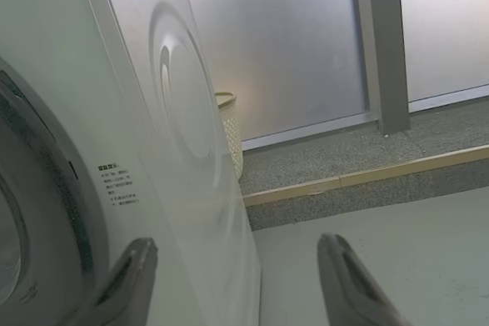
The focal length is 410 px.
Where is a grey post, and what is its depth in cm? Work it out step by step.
Position in the image: (376, 8)
Endpoints: (358, 13), (401, 9)
Size in the image = sqrt((401 - 358)^2 + (13 - 9)^2) = 43 px
Real size ≈ 11.6 cm
Depth = focal length * real size / size in the image = 410 * 11.6 / 43 = 110.6 cm
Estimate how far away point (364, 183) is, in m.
1.149
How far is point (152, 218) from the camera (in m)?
0.445
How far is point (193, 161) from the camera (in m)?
0.578
